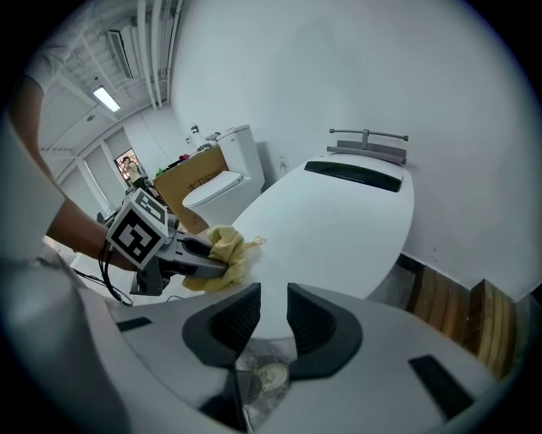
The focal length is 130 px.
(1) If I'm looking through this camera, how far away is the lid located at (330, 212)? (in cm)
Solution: roughly 27.3 cm
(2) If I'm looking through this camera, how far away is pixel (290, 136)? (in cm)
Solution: roughly 66.1 cm
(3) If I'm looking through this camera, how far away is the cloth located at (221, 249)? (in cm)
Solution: roughly 21.6 cm
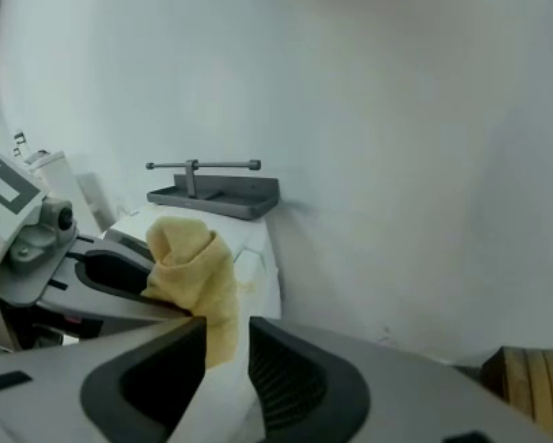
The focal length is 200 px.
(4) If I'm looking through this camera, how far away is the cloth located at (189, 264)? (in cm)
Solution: roughly 12.2 cm
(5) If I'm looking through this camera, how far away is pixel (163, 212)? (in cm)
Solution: roughly 37.4 cm
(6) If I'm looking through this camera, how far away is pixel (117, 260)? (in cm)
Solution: roughly 14.0 cm
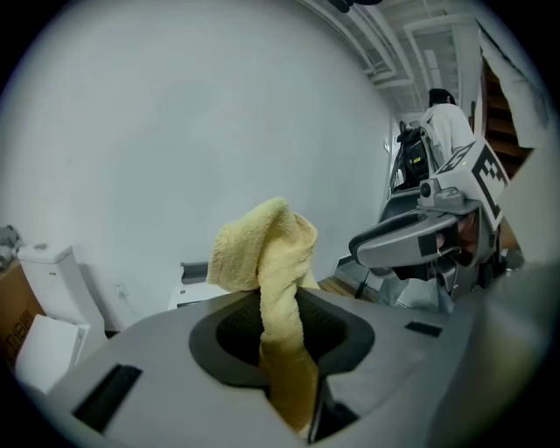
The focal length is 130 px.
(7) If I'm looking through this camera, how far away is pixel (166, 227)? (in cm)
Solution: roughly 48.5 cm
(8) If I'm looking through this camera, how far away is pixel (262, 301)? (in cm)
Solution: roughly 8.8 cm
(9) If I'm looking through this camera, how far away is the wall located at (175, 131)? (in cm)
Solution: roughly 39.8 cm
